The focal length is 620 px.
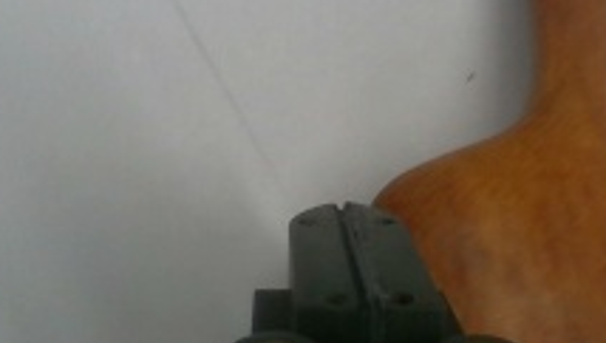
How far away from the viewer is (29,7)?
0.183 meters

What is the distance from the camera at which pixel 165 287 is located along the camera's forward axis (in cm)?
15.9

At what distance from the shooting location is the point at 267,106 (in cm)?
16.9

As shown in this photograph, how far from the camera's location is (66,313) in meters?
0.160

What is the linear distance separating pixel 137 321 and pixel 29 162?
0.055m

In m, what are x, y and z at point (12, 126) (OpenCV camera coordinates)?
(-0.083, -0.013, 0.175)

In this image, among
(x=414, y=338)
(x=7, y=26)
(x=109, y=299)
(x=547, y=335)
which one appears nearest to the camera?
(x=414, y=338)

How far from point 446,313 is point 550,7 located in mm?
92

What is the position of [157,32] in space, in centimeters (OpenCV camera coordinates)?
(-4.2, -3.9, 17.8)

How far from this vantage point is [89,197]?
0.549 feet

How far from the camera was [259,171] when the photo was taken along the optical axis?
0.165 m

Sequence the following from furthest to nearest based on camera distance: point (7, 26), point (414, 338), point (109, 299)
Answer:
1. point (7, 26)
2. point (109, 299)
3. point (414, 338)

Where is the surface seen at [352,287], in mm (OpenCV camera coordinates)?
(7, 16, 82)

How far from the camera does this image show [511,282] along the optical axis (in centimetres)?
11.0

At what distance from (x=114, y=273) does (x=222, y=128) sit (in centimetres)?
4.8

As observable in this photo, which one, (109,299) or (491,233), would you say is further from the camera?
(109,299)

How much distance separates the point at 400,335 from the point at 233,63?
0.113m

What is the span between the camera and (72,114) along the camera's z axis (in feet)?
0.570

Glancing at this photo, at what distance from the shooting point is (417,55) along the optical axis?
169mm

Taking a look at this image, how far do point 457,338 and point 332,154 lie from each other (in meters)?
0.093

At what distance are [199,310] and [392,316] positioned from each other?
0.297ft

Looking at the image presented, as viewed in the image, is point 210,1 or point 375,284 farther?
point 210,1
